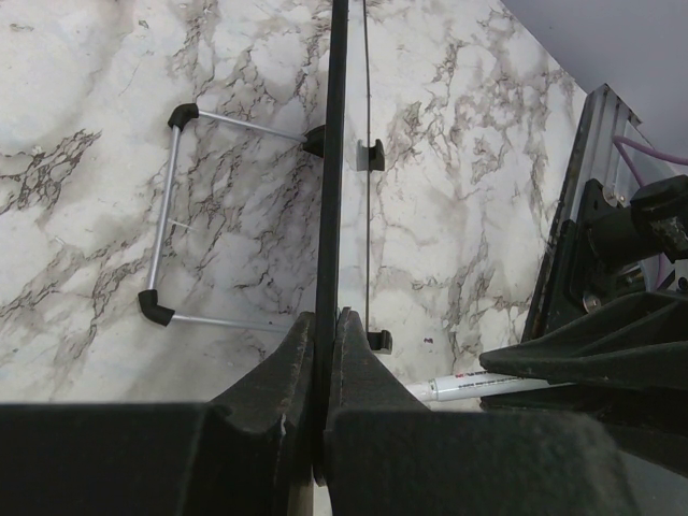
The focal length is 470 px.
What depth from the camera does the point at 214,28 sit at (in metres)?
0.380

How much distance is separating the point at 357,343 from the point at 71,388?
0.689 ft

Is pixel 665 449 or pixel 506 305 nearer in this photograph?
pixel 665 449

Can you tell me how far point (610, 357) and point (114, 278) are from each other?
10.31 inches

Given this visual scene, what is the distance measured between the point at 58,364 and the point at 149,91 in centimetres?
19.4

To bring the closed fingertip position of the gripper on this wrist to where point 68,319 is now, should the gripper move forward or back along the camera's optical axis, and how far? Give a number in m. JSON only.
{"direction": "forward", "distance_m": 0.112}

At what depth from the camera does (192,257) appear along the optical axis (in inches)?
12.14

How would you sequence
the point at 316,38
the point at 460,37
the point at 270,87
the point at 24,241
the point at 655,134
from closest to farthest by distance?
1. the point at 24,241
2. the point at 270,87
3. the point at 316,38
4. the point at 460,37
5. the point at 655,134

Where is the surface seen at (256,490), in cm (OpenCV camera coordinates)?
(-1.0, 2.7, 5.3)

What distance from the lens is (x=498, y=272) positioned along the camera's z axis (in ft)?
1.493

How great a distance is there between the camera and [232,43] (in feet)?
1.259

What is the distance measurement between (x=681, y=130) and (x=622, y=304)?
2.242 feet

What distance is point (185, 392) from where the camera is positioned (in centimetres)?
27.9

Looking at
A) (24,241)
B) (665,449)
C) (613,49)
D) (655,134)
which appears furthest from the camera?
(655,134)

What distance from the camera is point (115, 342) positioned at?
269 mm

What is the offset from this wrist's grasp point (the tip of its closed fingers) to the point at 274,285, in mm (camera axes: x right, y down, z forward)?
(-44, -1, 183)

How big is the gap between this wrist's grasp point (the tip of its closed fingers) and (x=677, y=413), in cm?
12.7

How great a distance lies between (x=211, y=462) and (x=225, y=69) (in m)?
0.384

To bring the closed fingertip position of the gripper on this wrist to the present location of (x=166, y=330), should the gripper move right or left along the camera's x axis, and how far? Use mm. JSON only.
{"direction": "left", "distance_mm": 104}

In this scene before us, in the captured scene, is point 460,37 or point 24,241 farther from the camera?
point 460,37

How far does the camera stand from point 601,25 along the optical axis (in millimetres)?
649

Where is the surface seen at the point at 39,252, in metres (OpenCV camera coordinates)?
(-0.173, -0.003, 0.265)

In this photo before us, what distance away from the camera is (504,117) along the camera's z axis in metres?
0.552

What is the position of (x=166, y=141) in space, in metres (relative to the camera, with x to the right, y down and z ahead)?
(-0.124, -0.081, 0.326)

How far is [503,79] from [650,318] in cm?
48.1

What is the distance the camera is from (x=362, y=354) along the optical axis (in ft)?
0.350

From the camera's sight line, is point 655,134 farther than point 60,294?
Yes
